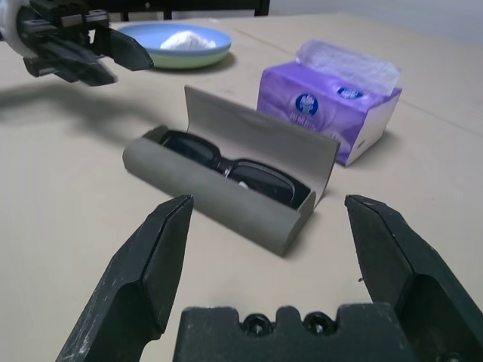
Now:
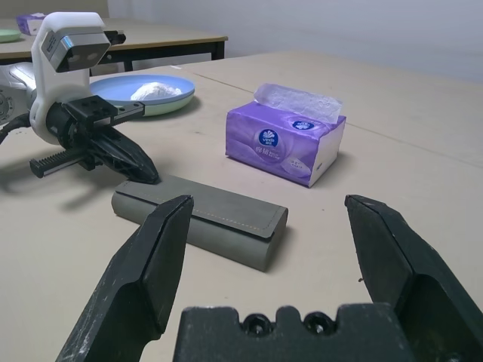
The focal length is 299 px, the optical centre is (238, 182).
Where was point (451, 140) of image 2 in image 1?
out of view
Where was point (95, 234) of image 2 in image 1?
[102, 190]
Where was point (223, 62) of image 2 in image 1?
[265, 19]
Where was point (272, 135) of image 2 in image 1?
[312, 101]
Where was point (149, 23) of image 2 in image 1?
out of view
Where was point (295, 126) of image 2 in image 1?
[340, 93]
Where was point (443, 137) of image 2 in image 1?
out of view
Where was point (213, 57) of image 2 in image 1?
[256, 13]
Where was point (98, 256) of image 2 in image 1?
[102, 214]
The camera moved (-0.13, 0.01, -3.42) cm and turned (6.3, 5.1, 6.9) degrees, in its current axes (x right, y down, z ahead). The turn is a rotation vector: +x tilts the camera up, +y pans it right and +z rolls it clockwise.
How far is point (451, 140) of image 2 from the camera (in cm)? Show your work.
Match in image 1: out of view, so can't triangulate
Depth by eye: about 48.0 cm
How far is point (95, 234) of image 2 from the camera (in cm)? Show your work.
Match in image 1: (102, 190)
Lens distortion: small
With the camera's turn undone = (102, 190) rotated by (-6.3, -5.1, -6.9) degrees = (71, 243)
Parallax in x = 71 - 95 = -24 px
Pixels from centre = 71 - 238 = -167 px
Depth = (focal length * move right - pixels from centre * move ahead) / parallax = (299 * (-0.13) - (-167) * (-3.42)) / (-24) = (-38.87 - 571.14) / (-24) = -610.01 / (-24) = 25.4 cm
